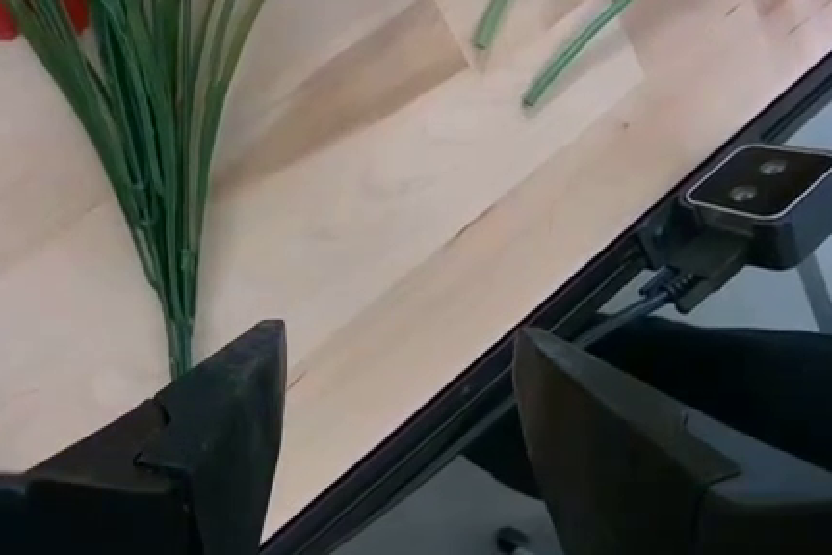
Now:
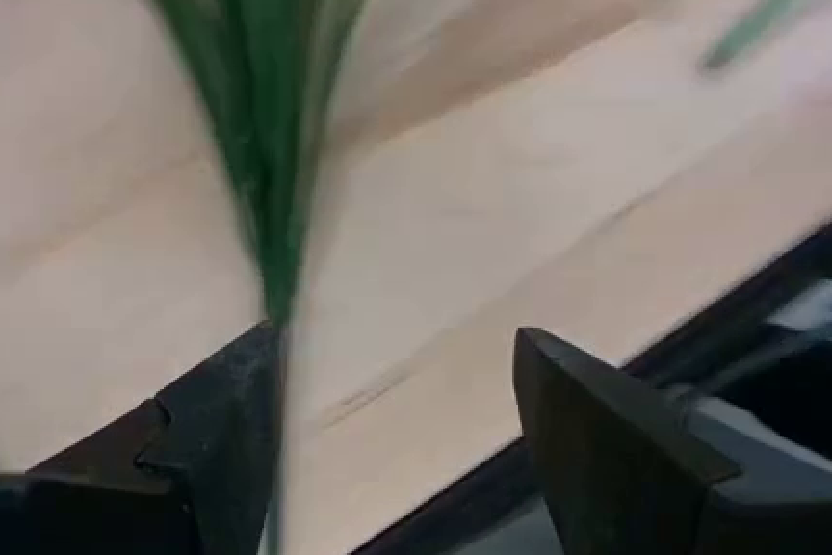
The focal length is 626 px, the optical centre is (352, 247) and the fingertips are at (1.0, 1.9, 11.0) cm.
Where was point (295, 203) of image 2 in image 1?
[187, 237]
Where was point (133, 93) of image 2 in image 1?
[39, 152]
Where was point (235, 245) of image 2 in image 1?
[138, 278]
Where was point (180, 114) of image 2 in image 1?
[80, 168]
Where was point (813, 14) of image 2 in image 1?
[603, 57]
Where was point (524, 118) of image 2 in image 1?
[377, 155]
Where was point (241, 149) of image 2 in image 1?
[138, 194]
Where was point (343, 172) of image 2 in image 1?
[226, 210]
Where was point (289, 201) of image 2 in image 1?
[182, 235]
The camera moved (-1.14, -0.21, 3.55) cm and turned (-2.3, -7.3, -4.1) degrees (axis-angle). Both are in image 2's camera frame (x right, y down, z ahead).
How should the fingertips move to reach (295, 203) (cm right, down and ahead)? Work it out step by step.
Same point in image 1: (187, 237)
Lens distortion: small
Without the rotation = (187, 237) rotated by (2.3, 7.3, 4.1) degrees = (272, 204)
Parallax in x = 272 - 295 = -23 px
Pixels from centre = 272 - 352 = -80 px
Depth = (focal length · move right - pixels from centre · move ahead) / parallax = (626 · (-1.14) - (-80) · 3.55) / (-23) = (-713.64 - (-284)) / (-23) = -429.64 / (-23) = 18.7 cm
Right of the camera = (x - centre x) · depth / focal length = (295 - 352) · 18.7 / 626 = -1.7 cm
Down from the camera = (y - centre y) · depth / focal length = (203 - 247) · 18.7 / 626 = -1.3 cm
From the fingertips = (right, down, depth) - fingertips = (-1.7, -1.3, 18.7) - (1.0, 1.9, 11.0) = (-2.7, -3.2, 7.7) cm
Between the fingers? no
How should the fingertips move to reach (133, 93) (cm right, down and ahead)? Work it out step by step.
Same point in image 1: (39, 152)
Lens distortion: small
Without the rotation = (39, 152) rotated by (2.3, 7.3, 4.1) degrees = (139, 113)
Parallax in y = 113 - 93 = 20 px
Pixels from centre = 113 - 247 = -134 px
Depth = (focal length · move down - pixels from centre · move ahead) / parallax = (626 · (-0.21) - (-134) · 3.55) / 20 = (-131.46 - (-475.7)) / 20 = 344.24 / 20 = 17.2 cm
Right of the camera = (x - centre x) · depth / focal length = (133 - 352) · 17.2 / 626 = -6.0 cm
Down from the camera = (y - centre y) · depth / focal length = (93 - 247) · 17.2 / 626 = -4.2 cm
From the fingertips = (right, down, depth) - fingertips = (-6.0, -4.2, 17.2) - (1.0, 1.9, 11.0) = (-7.0, -6.1, 6.2) cm
Between the fingers? no
